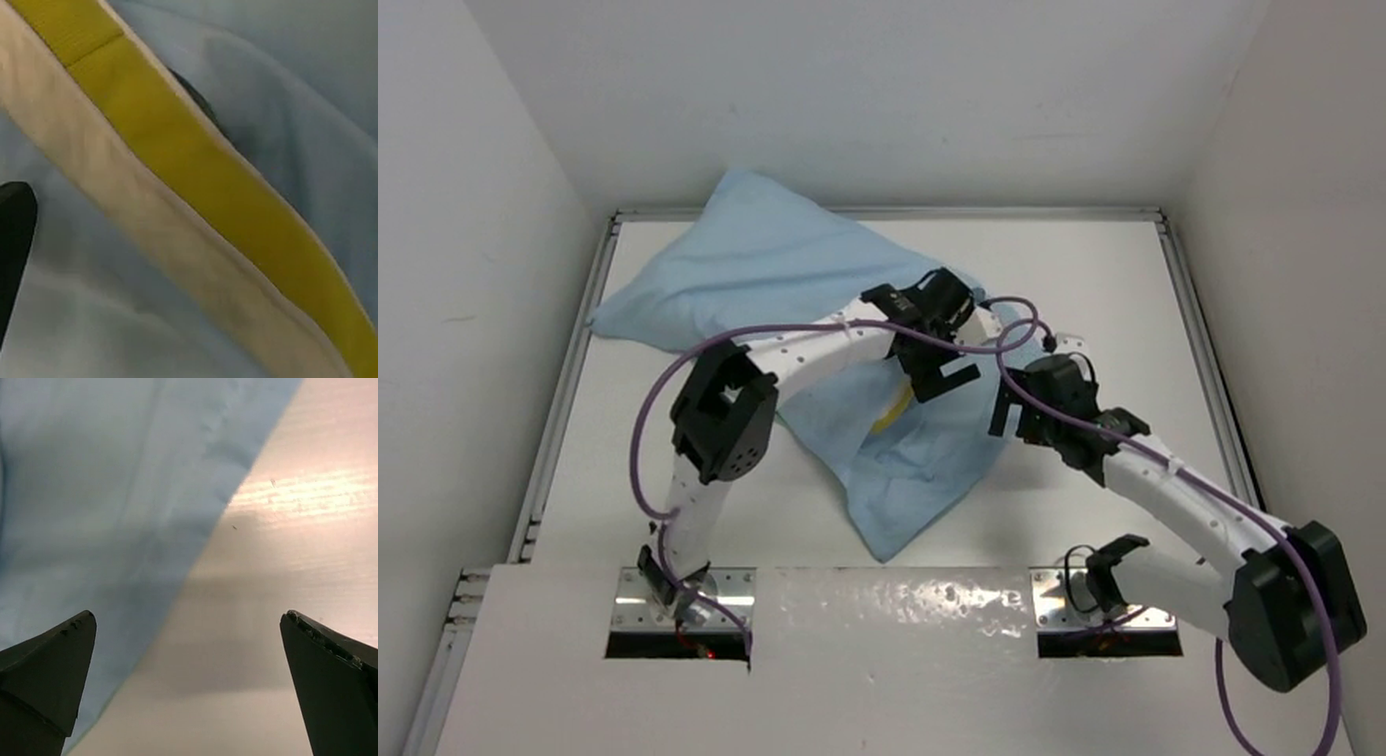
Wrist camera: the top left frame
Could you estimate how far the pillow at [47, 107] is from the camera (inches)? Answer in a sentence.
The distance between the lens and the pillow at [47, 107] is 5.9 in.
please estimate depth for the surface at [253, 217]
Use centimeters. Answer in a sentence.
The surface at [253, 217] sits 15.9 cm from the camera.
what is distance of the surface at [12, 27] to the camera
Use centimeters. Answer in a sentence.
The distance from the camera to the surface at [12, 27] is 14.6 cm.
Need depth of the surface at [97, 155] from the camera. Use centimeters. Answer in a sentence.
The camera is separated from the surface at [97, 155] by 15.3 cm.
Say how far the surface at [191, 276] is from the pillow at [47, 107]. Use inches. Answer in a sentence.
The pillow at [47, 107] lies at a distance from the surface at [191, 276] of about 2.3 in.
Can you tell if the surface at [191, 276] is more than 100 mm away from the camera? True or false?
true
